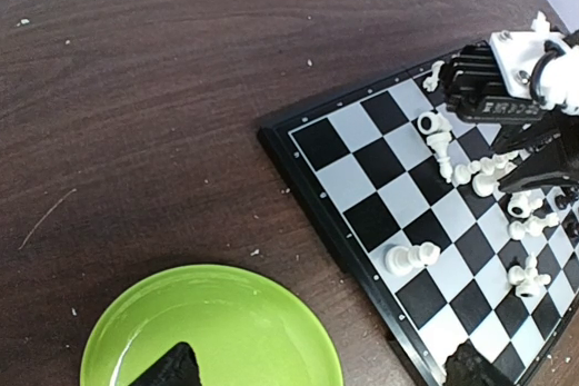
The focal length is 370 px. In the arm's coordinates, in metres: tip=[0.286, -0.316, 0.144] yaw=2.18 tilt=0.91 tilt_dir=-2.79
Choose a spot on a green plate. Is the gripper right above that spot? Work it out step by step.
Green plate: at (267, 355)
Where the gripper would land: (255, 347)
Offset right in the picture ≈ 0.007 m
Offset up in the picture ≈ -0.005 m
Picture right, in the arm's axes = (cos(yaw), sin(yaw)) = (cos(2.18), sin(2.18)) = (-0.572, 0.820)
Picture up, in the arm's axes = (-sin(yaw), cos(yaw)) = (-0.820, -0.572)
Move = offset right × picture right + offset up × picture up = 0.007 × (-0.572, 0.820) + (-0.005) × (-0.820, -0.572) = (0.000, 0.009) m
Goal = tip + move = (0.286, -0.316) + (0.000, 0.009) = (0.286, -0.307) m
Distance to move = √(0.000² + 0.009²) = 0.009 m
Lined up (within 0.02 m)? 0.009 < 0.02, so yes
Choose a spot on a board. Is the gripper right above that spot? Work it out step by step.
Board: at (356, 161)
Where the gripper would land: (255, 347)
Offset right in the picture ≈ 0.059 m
Offset up in the picture ≈ 0.125 m
Picture right, in the arm's axes = (cos(yaw), sin(yaw)) = (cos(2.18), sin(2.18)) = (-0.572, 0.820)
Picture up, in the arm's axes = (-sin(yaw), cos(yaw)) = (-0.820, -0.572)
Move = offset right × picture right + offset up × picture up = 0.059 × (-0.572, 0.820) + 0.125 × (-0.820, -0.572) = (-0.136, -0.023) m
Goal = tip + move = (0.286, -0.316) + (-0.136, -0.023) = (0.150, -0.339) m
Distance to move = √((-0.136)² + (-0.023)²) = 0.138 m
Lined up (within 0.02 m)? 0.138 ≥ 0.02, so no
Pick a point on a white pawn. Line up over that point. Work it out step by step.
White pawn: at (402, 260)
Where the gripper would land: (255, 347)
Offset right in the picture ≈ 0.086 m
Offset up in the picture ≈ 0.055 m
Picture right, in the arm's axes = (cos(yaw), sin(yaw)) = (cos(2.18), sin(2.18)) = (-0.572, 0.820)
Picture up, in the arm's axes = (-sin(yaw), cos(yaw)) = (-0.820, -0.572)
Move = offset right × picture right + offset up × picture up = 0.086 × (-0.572, 0.820) + 0.055 × (-0.820, -0.572) = (-0.094, 0.039) m
Goal = tip + move = (0.286, -0.316) + (-0.094, 0.039) = (0.192, -0.277) m
Distance to move = √((-0.094)² + 0.039²) = 0.102 m
Lined up before moving (within 0.02 m)? 0.102 ≥ 0.02, so no
